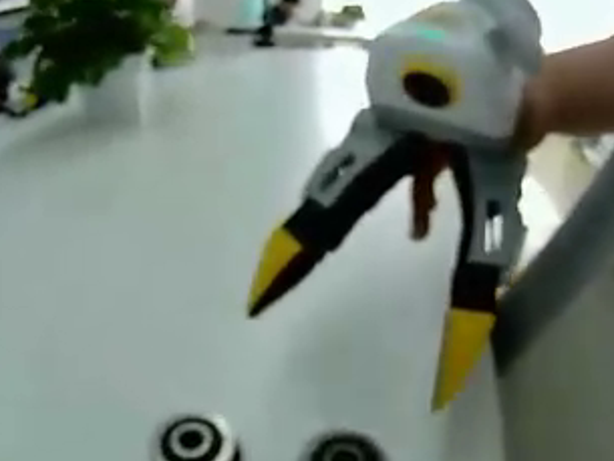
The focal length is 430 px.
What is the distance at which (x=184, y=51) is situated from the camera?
2.547ft

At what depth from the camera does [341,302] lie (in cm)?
30.5

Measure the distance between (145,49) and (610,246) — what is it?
2.594ft

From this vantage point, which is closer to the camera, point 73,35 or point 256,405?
point 256,405

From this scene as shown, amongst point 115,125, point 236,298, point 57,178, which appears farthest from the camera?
point 115,125

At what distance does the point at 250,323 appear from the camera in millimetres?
282

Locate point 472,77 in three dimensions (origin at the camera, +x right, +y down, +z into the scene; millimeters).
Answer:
(69, -66, 163)

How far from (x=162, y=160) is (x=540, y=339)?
0.498m

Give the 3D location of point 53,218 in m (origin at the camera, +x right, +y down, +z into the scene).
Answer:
(-0.281, -0.023, 0.419)

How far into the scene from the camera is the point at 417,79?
0.176m

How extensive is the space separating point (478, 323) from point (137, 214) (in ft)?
1.158

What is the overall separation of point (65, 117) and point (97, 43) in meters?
0.285

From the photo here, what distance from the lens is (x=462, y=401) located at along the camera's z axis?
0.750ft

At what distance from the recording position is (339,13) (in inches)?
159.74

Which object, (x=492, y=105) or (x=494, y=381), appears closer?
(x=492, y=105)

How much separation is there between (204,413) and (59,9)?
0.788 m

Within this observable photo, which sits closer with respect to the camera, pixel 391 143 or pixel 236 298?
pixel 391 143

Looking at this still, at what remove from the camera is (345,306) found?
0.301 meters

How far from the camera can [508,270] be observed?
194 millimetres

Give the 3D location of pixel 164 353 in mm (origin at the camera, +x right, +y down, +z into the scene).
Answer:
(-91, 77, 254)

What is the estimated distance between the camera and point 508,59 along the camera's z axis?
165 millimetres

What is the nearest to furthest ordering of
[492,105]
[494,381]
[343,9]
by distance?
[492,105] → [494,381] → [343,9]

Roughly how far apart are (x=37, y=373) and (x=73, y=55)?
2.075 feet
